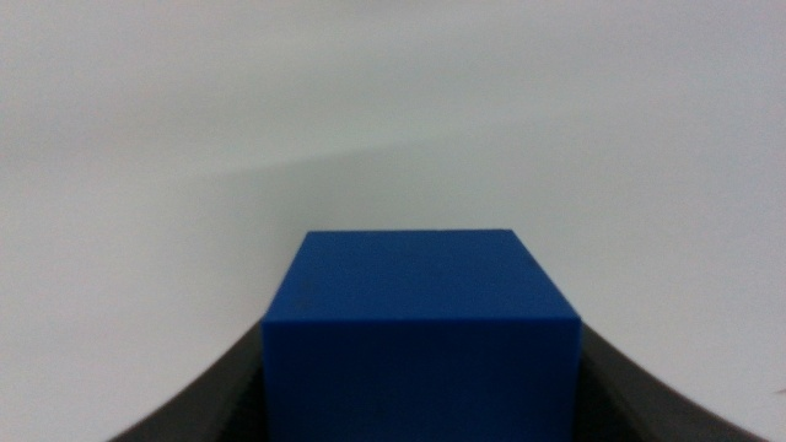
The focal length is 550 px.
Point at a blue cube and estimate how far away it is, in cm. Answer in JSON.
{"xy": [421, 323], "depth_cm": 11.2}
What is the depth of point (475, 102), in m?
0.285
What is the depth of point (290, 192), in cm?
28.7
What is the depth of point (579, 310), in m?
0.285
